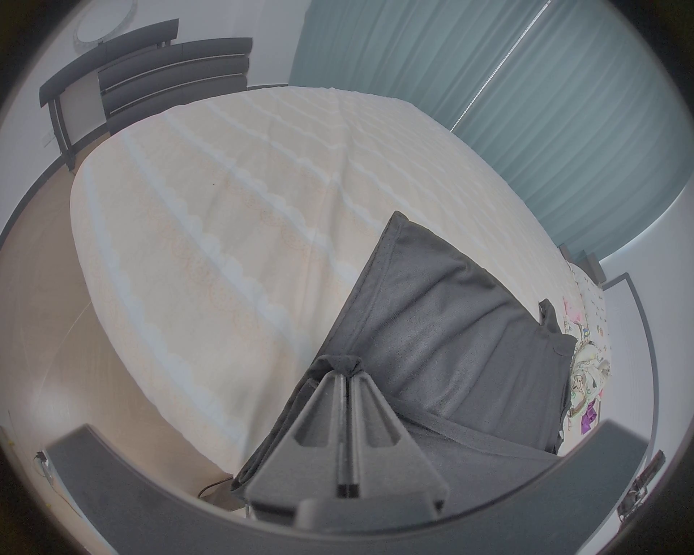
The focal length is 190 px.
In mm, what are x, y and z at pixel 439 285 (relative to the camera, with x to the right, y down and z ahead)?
(100, 9, 190)

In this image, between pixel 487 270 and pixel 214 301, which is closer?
pixel 214 301

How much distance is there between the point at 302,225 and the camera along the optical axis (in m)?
0.171

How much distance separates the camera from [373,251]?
0.608ft

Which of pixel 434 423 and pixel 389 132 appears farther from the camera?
pixel 389 132

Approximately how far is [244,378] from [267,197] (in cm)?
16.0

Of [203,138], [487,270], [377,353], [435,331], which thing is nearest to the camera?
[377,353]

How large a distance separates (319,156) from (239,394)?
10.95 inches

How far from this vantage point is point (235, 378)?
102 mm

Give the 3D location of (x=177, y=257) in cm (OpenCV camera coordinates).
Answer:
(-13.3, -1.5, 11.6)

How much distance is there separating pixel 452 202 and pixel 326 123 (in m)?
0.283

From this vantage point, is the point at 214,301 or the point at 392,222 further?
the point at 392,222

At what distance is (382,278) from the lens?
170 mm

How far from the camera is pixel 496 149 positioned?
37.47 inches

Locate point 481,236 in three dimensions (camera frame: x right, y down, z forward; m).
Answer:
(0.252, -0.076, 0.300)

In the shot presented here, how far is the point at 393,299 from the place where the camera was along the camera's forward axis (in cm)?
16.1

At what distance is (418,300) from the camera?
0.565 ft

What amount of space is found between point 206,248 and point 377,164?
0.270 meters

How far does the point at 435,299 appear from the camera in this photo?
179 millimetres

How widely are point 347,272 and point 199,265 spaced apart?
12.2 cm

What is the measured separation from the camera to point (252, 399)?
100 mm

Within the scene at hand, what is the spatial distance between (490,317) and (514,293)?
5.38 inches

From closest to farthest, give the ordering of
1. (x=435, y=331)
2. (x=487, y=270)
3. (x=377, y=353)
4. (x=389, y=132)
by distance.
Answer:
1. (x=377, y=353)
2. (x=435, y=331)
3. (x=487, y=270)
4. (x=389, y=132)
